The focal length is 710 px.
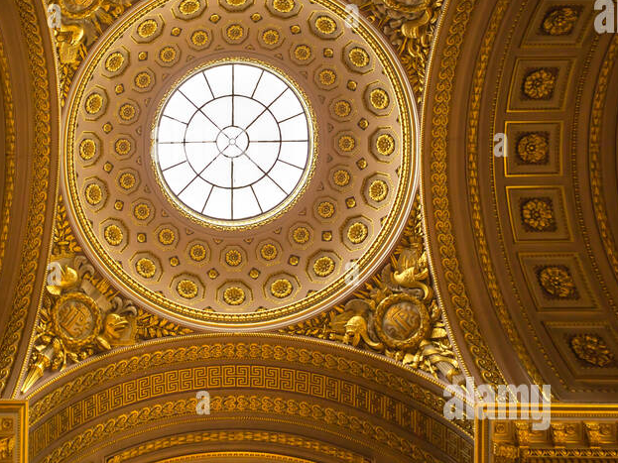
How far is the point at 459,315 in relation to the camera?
1282 centimetres

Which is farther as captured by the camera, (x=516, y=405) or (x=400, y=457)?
(x=400, y=457)

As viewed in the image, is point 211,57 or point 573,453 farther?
point 211,57

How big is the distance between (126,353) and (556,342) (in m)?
7.27

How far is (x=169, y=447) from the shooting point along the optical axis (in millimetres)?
13327

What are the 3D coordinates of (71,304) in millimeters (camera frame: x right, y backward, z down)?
(-4171, -12186, 1297)

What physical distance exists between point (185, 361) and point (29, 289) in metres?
3.14

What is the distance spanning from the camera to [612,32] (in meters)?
12.5

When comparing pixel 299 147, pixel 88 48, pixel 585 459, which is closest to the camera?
pixel 585 459

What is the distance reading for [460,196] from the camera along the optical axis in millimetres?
13149

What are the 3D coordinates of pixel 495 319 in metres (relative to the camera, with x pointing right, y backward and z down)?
(3.10, -12.85, 1.48)

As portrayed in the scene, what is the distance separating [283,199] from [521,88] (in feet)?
15.5

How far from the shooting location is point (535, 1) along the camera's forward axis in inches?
475

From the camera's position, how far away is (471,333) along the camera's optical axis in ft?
41.7

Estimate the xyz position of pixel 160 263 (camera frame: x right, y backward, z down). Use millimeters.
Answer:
(-2853, -13420, 606)

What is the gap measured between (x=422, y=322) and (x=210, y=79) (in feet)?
19.8

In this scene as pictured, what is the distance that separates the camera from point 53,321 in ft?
39.0

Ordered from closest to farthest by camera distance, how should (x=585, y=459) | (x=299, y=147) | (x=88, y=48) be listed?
(x=585, y=459) → (x=88, y=48) → (x=299, y=147)

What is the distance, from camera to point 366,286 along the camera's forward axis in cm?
1323

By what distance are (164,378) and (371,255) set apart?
4434 mm

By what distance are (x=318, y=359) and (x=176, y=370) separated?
2.64m

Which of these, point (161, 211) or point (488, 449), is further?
point (161, 211)

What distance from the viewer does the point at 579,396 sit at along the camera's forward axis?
36.6 feet
